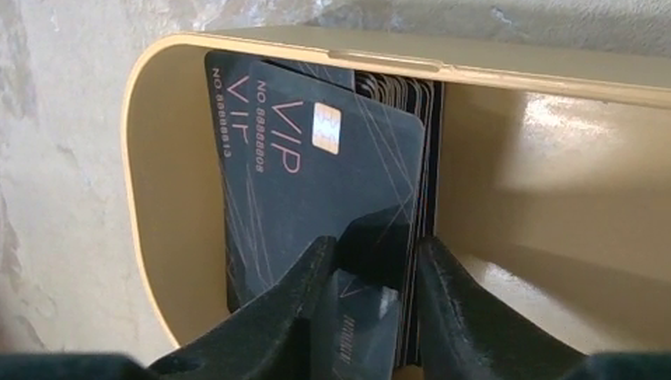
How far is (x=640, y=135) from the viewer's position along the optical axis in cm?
11.7

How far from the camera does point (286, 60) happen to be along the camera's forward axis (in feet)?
0.47

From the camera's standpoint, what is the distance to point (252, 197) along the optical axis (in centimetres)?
16.7

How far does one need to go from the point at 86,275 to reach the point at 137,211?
17.9cm

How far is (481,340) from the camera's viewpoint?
8.2cm

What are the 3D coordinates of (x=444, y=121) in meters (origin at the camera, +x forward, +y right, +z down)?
(0.147, 0.027, -0.017)

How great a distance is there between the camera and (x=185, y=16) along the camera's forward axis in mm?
215

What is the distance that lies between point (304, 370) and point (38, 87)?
277 millimetres

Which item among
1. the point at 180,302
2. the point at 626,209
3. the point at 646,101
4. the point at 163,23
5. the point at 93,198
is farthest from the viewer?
the point at 93,198

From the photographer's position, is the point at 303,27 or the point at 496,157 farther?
the point at 303,27

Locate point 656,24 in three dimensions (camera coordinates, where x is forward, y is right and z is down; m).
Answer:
(0.113, 0.062, -0.032)

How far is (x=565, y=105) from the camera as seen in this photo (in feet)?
0.41

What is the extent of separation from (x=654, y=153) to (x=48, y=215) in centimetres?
32.1

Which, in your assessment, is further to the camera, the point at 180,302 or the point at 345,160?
the point at 180,302

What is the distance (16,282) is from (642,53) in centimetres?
41.4

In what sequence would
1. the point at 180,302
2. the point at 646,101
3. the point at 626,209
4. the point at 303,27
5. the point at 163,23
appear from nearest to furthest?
1. the point at 646,101
2. the point at 626,209
3. the point at 303,27
4. the point at 180,302
5. the point at 163,23

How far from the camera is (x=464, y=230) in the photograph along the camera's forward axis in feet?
0.50

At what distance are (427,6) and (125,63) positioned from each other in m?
0.15

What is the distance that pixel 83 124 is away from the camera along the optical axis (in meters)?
0.29

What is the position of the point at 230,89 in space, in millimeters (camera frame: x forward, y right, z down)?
(159, -27, -26)

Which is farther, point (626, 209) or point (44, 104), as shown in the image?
point (44, 104)

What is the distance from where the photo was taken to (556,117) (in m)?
0.13

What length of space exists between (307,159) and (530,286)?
0.06m
